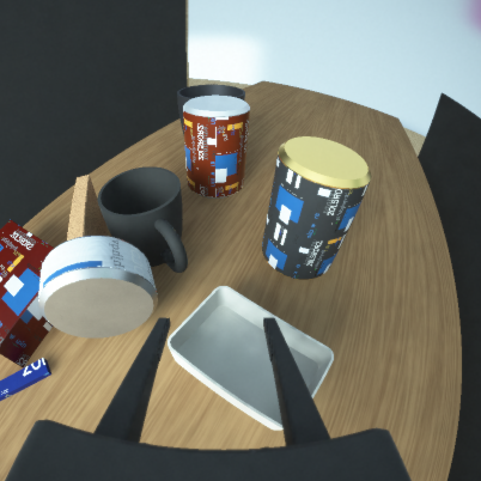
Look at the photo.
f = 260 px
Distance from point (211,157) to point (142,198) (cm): 8.4
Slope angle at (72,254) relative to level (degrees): 1
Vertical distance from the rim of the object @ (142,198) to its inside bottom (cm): 6.2
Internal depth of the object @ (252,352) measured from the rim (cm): 2.8
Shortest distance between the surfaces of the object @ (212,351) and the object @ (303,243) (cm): 5.4
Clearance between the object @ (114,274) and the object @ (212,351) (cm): 2.3
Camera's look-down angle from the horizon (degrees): 46
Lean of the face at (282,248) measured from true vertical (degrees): 0
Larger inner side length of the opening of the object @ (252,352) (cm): 9.6
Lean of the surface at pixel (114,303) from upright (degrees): 0
